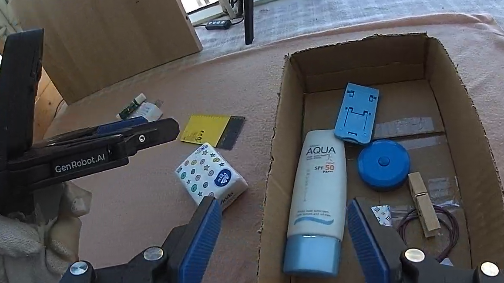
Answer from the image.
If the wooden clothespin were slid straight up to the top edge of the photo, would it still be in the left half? no
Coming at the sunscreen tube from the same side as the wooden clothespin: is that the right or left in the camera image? right
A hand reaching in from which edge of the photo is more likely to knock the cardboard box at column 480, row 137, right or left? right
